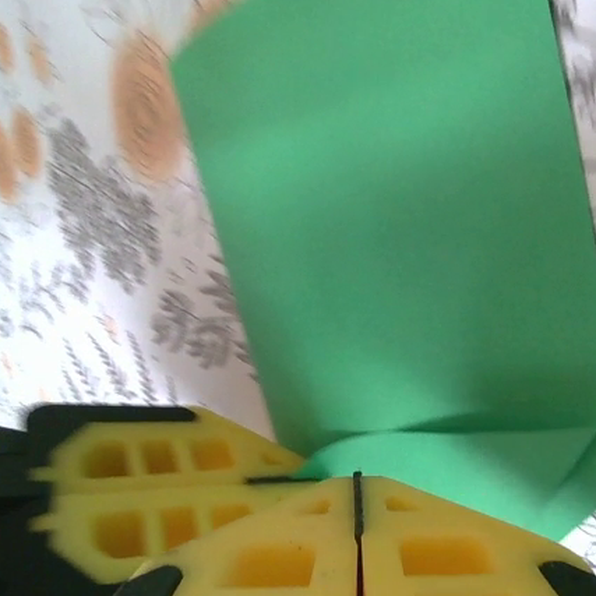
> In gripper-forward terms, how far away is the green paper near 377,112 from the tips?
4.0 centimetres
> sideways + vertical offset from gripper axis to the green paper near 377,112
0.4 centimetres right / 5.9 centimetres up
